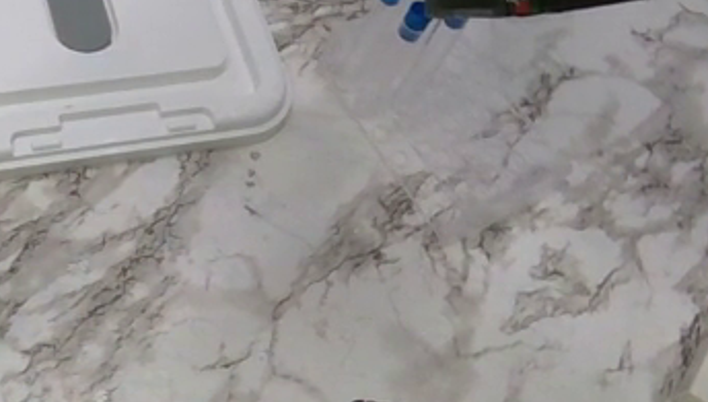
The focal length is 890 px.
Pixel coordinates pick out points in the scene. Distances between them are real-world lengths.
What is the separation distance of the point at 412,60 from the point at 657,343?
0.703 ft

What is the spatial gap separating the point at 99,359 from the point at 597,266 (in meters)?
0.29

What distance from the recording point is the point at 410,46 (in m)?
0.58

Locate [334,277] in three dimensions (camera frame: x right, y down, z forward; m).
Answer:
(-0.012, 0.040, 0.475)

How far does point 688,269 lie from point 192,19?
0.32m

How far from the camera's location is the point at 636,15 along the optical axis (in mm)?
660

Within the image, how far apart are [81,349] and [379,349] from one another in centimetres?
15.2

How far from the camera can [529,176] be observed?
1.821 feet

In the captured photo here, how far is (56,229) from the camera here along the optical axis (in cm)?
43.3

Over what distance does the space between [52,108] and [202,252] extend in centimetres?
11.0

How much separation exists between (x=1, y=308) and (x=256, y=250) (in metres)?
0.14

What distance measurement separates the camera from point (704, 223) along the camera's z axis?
58.2 centimetres

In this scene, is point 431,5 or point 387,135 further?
point 387,135

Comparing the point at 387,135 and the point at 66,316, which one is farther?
the point at 387,135

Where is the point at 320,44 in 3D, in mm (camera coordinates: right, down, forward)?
(-23, -93, 556)

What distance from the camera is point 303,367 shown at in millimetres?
441

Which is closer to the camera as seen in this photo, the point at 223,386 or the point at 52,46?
the point at 223,386

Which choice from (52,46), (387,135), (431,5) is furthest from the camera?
(387,135)

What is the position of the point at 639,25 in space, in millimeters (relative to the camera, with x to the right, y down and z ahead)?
(182, -112, 656)

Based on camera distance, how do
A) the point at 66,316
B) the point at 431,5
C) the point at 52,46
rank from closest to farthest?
the point at 66,316
the point at 431,5
the point at 52,46

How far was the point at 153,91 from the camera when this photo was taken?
19.06 inches

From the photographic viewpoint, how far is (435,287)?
49.2 cm

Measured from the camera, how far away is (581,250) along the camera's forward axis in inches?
21.23
